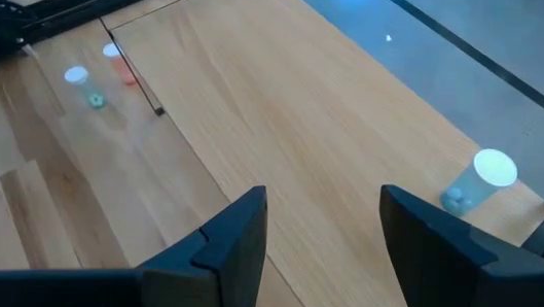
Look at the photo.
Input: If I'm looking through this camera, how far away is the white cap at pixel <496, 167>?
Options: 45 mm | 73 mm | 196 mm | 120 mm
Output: 196 mm
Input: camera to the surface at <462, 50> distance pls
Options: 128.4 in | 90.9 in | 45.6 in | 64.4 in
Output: 64.4 in
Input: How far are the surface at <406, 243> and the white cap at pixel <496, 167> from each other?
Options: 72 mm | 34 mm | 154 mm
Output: 154 mm
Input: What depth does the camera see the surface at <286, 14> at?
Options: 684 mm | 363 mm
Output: 363 mm
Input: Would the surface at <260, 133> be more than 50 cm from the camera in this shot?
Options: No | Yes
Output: No
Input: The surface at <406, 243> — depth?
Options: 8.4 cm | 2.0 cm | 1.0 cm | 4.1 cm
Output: 8.4 cm
